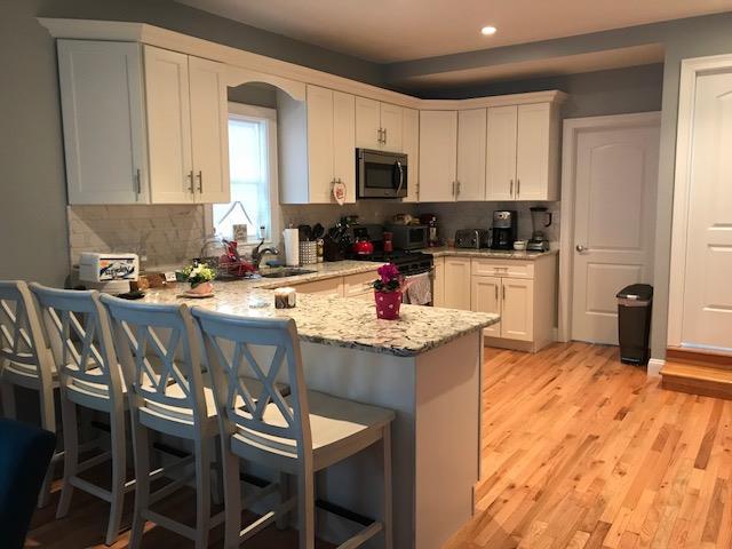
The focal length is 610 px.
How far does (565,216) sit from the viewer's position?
18.7ft

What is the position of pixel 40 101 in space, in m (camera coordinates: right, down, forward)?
(-1.72, -0.91, 3.19)

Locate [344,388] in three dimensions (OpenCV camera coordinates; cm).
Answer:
(-8, 44, 235)

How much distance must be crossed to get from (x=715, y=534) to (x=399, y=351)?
1.68m

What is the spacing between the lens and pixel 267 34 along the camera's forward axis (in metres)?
4.51

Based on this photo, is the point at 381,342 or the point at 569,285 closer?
the point at 381,342

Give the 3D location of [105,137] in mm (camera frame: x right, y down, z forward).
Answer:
(-1419, -745, 3301)

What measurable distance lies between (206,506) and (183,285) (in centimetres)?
168

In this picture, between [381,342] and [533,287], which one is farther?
[533,287]

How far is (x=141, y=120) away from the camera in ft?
10.8

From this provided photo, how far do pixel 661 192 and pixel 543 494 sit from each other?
267 cm

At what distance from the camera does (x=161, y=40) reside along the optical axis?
3348mm

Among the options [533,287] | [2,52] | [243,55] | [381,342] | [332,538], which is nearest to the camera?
[381,342]

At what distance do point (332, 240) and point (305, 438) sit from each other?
10.7ft

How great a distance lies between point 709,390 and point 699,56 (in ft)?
7.72

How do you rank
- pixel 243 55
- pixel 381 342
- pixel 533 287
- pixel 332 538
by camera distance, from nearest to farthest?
pixel 381 342 < pixel 332 538 < pixel 243 55 < pixel 533 287

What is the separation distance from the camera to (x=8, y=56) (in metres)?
3.06

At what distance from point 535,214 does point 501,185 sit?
50 cm

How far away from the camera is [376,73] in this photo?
566cm

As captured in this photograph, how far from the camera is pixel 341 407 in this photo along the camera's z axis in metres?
2.23

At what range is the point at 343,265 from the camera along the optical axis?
15.2 feet

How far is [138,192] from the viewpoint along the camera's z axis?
335 centimetres

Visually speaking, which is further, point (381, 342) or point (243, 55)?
point (243, 55)
